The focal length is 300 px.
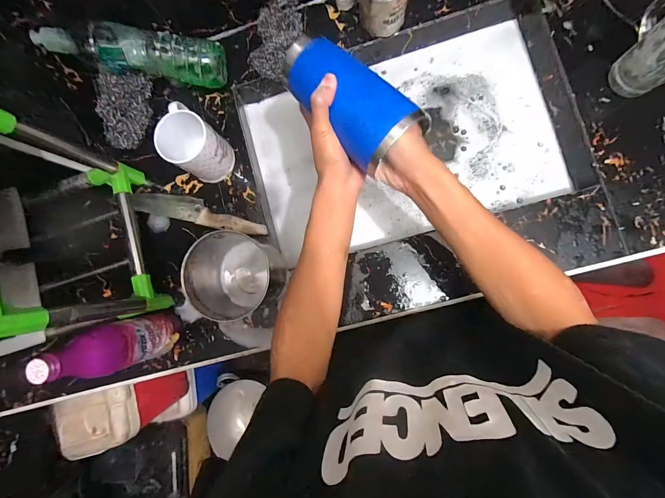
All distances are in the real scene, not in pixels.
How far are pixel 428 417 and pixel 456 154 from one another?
46.8cm

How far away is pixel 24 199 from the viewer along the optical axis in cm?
47.2

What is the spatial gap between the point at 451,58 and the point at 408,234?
0.34m

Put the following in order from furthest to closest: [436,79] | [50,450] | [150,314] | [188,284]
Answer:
[50,450] → [436,79] → [150,314] → [188,284]

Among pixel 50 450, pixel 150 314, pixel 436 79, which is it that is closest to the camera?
pixel 150 314

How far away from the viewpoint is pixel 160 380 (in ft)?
2.99

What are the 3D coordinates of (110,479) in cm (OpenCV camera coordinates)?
(-80.3, 83.4, 108.9)

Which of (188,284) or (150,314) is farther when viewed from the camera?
(150,314)

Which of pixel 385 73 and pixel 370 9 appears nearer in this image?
pixel 370 9

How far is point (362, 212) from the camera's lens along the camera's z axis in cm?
56.8

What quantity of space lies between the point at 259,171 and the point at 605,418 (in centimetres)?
57.5

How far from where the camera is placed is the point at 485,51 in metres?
0.56

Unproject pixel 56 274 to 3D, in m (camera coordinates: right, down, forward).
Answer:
(-0.461, 0.042, 0.503)

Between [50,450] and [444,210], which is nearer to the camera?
[444,210]

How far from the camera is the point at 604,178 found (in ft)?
1.52

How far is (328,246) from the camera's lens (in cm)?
35.3

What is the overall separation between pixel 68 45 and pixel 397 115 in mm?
527

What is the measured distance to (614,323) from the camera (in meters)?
0.80

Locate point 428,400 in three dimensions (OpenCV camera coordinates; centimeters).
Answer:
(8.9, 14.0, 27.9)

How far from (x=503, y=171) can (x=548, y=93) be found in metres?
0.15

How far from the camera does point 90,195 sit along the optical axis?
0.56 metres

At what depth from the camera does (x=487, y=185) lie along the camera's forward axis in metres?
0.54

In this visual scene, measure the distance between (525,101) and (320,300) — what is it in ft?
1.72
